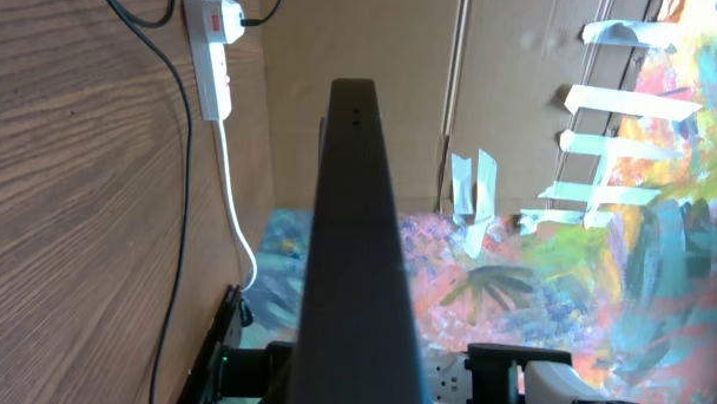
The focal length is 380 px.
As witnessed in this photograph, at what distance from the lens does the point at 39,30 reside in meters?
0.24

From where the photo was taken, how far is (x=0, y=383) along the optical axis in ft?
0.73

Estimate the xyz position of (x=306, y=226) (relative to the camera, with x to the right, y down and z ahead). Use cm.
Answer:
(-15.0, 6.9, 109.5)

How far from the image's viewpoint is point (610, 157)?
1009mm

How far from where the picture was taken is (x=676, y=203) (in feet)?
3.53

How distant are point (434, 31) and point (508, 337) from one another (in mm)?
1012

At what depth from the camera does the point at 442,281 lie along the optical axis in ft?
3.91

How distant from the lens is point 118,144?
329mm

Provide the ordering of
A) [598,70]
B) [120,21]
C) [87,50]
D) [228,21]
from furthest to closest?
1. [598,70]
2. [228,21]
3. [120,21]
4. [87,50]

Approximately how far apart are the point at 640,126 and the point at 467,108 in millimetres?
457

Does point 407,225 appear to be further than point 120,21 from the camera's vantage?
Yes

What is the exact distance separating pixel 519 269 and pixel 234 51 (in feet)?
3.28

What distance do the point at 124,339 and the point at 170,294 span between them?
9.3 cm

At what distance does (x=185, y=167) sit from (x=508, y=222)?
906 mm

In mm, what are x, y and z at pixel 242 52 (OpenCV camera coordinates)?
(-213, -274, 699)

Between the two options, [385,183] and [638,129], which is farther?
[638,129]

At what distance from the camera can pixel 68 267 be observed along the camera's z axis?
0.27m

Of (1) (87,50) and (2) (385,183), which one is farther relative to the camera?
(1) (87,50)

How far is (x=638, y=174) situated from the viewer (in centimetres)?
103.3

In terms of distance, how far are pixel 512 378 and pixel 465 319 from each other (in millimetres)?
820

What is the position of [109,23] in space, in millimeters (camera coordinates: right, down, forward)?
(-207, -148, 312)

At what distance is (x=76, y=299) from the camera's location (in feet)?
0.92

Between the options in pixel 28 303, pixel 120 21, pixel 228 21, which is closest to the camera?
pixel 28 303
